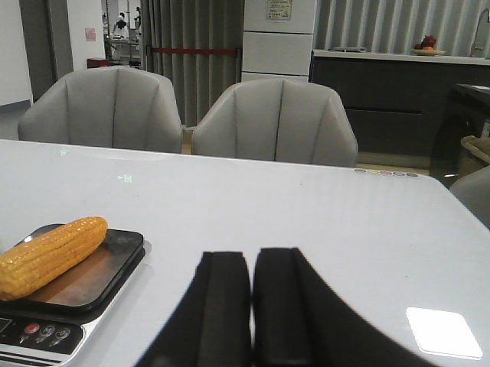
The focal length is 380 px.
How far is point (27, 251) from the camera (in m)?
0.352
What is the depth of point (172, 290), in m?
0.422
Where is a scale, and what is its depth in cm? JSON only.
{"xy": [47, 325], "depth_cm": 33.7}
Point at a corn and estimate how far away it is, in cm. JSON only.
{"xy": [31, 264], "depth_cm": 34.6}
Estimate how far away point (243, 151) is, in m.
1.176
